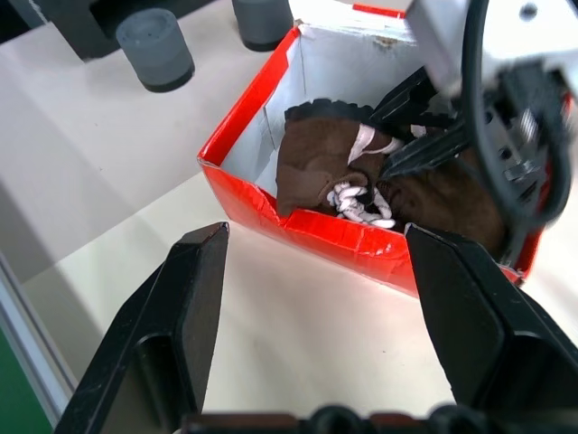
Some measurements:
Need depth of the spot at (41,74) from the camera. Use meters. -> 0.42 m.
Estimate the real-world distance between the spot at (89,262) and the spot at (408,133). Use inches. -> 11 in.
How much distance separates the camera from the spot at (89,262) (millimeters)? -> 297 mm.
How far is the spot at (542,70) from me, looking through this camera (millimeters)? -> 135 mm.
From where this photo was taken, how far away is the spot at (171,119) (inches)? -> 14 in.
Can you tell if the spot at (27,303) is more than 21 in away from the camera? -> Nope.
